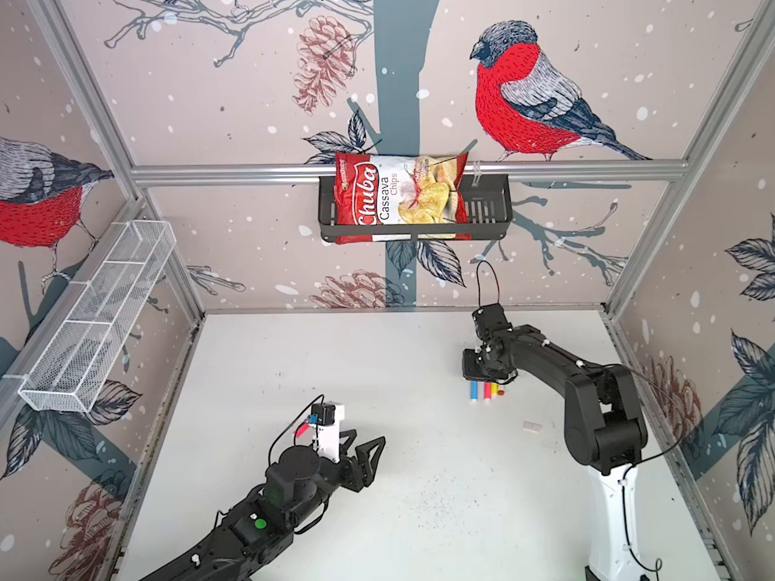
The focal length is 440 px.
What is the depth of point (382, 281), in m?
1.214
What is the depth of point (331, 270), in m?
1.190
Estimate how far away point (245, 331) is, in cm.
120.3
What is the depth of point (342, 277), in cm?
120.6
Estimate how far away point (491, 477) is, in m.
0.927
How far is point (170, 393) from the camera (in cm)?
112.3
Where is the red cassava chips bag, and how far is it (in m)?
(382, 199), 0.896 m
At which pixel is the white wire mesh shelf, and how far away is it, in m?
(113, 288), 0.848 m
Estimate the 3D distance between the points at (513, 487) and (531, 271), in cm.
58.6
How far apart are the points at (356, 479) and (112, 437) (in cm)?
55.9
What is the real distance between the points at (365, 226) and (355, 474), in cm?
50.2
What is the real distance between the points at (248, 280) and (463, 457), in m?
0.733
